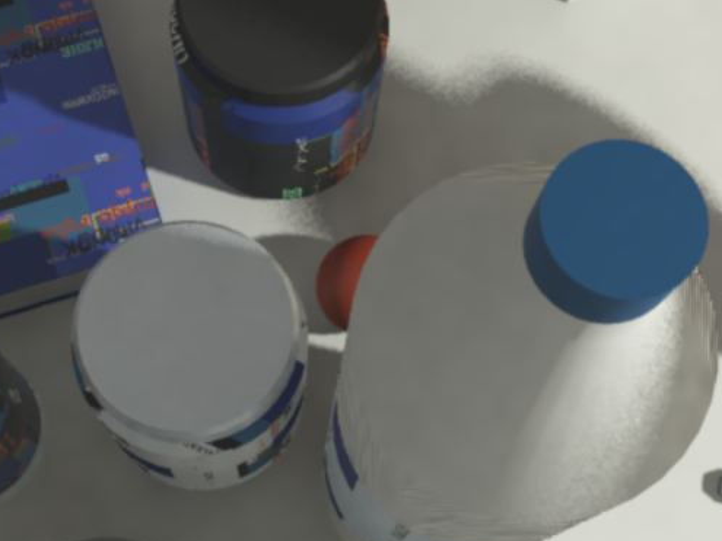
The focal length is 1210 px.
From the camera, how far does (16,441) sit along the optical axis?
0.455 metres

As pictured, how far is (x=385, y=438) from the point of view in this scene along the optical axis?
0.912ft

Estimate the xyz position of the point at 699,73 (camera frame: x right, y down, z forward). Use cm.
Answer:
(15.9, -9.3, 57.5)

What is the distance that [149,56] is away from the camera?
0.561 metres

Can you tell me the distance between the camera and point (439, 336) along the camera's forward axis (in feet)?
0.837

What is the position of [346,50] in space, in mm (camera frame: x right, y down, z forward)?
(-5, -81, 450)

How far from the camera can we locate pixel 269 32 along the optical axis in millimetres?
450

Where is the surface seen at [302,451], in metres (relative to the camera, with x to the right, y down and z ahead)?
(-0.025, 0.076, 0.509)

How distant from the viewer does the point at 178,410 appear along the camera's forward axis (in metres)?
0.401

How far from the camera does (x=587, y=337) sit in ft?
0.756

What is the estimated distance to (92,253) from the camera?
49.9 centimetres

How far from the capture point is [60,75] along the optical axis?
52.3 cm

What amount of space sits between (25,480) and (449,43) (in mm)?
274

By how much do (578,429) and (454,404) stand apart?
2.6 centimetres
